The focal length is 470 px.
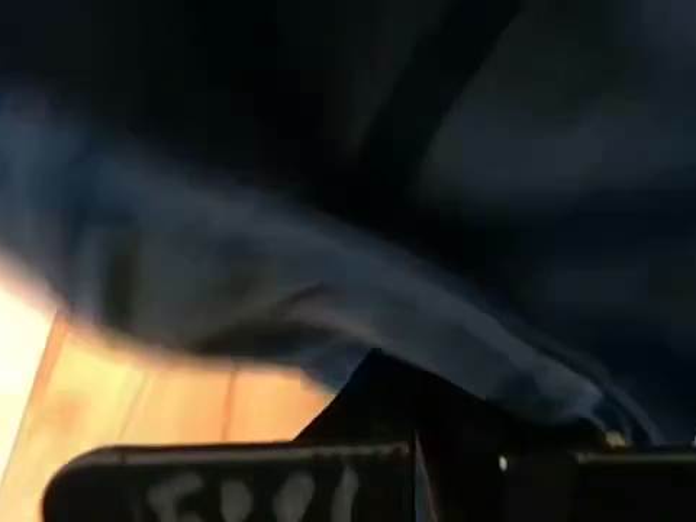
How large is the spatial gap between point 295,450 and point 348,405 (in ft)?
0.11

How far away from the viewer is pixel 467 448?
0.07 m

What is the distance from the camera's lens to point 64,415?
28.0 centimetres

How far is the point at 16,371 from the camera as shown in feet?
0.95

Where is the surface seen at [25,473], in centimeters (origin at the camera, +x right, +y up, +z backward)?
(-17.7, -11.7, -26.5)

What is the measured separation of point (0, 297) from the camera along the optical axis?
12.11 inches

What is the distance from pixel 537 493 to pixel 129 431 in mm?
287

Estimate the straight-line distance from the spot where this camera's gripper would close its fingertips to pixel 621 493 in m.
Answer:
0.07

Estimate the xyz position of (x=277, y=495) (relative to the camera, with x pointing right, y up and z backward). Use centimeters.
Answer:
(-0.5, -1.8, -3.6)

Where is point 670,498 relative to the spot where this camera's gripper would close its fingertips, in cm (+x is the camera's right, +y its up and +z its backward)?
(0.9, 0.1, 7.3)

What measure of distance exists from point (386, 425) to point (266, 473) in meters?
0.03

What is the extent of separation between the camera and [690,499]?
35 millimetres

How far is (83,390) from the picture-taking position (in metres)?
0.29

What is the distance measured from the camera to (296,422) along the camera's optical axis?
291mm

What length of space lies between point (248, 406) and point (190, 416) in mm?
34

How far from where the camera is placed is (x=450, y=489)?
7.2 centimetres

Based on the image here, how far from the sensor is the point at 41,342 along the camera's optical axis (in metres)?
0.30

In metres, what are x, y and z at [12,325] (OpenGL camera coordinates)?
(-0.208, -0.040, -0.301)

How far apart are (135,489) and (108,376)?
292 millimetres
